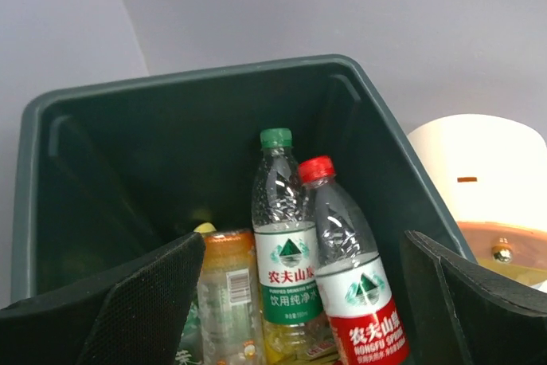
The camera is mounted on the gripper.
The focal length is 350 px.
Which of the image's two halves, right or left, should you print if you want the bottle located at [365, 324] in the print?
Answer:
right
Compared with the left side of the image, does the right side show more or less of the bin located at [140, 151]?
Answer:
less
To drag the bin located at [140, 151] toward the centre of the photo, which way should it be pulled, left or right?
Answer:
right
